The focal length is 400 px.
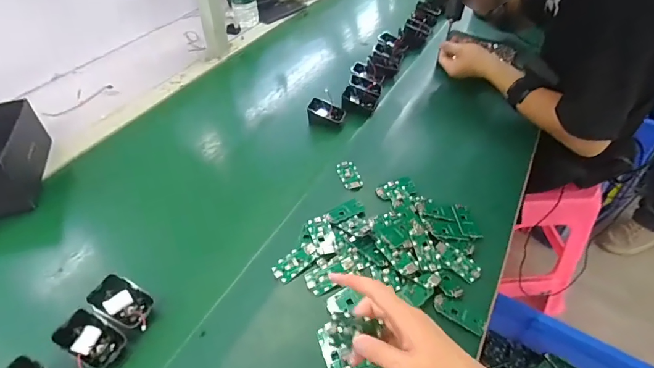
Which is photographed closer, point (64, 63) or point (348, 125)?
point (348, 125)

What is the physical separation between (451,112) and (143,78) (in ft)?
2.235

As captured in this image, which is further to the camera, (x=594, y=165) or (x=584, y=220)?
(x=584, y=220)

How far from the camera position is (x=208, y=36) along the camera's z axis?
0.931 m

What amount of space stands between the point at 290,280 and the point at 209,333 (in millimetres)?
113

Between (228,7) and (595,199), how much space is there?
3.596ft

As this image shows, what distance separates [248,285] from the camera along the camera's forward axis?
511 millimetres

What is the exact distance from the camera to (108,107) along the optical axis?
2.660 ft

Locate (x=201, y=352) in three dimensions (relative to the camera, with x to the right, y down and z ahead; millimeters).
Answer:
(-145, 194, 460)

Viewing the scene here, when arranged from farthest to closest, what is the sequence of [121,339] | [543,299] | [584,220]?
[543,299] > [584,220] > [121,339]

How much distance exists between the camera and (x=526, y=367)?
77.5 centimetres

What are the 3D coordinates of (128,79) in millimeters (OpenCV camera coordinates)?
(-450, -237, 902)

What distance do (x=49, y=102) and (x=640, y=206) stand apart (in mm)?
1856

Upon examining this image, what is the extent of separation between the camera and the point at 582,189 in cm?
98.1

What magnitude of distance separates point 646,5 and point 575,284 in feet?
3.042

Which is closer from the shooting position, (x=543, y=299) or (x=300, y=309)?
(x=300, y=309)

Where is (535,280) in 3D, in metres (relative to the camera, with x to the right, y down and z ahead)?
(0.626, 0.289, 1.193)

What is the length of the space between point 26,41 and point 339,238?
0.885 m

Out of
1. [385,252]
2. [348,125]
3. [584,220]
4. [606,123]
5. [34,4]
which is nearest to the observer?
[385,252]

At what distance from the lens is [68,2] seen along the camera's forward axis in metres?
0.933

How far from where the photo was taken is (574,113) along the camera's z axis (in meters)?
0.696

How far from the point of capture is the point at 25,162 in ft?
1.999

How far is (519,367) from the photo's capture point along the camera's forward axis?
0.770m
